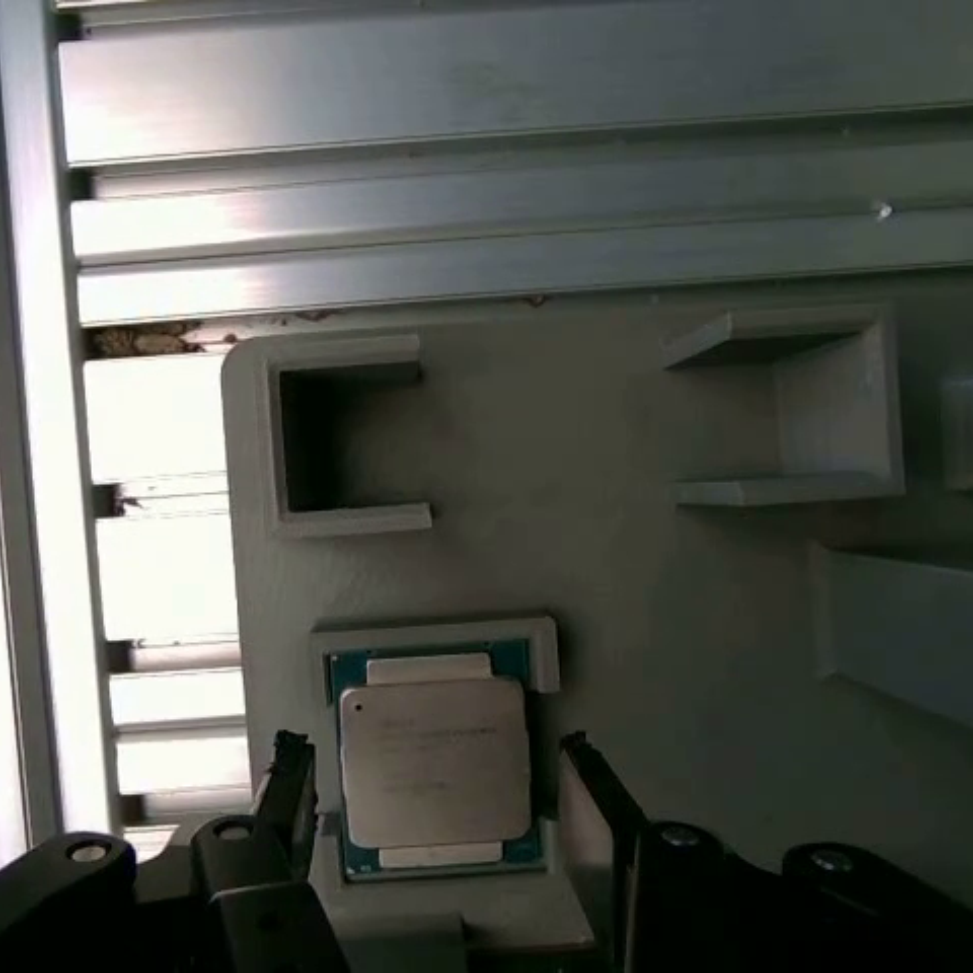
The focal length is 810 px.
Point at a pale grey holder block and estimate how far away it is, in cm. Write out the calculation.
Pixel: (826, 359)
Edge pixels: (776, 311), (789, 503)
Size in pixels = sqrt((789 - 776)^2 + (503 - 311)^2) = 192 px
Physical size: about 3.8 cm
Depth = focal length * physical size / size in pixels = 810 * 3.8 / 192 = 16.0 cm
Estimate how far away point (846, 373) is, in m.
0.17
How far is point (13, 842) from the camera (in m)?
0.20
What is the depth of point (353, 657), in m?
0.19
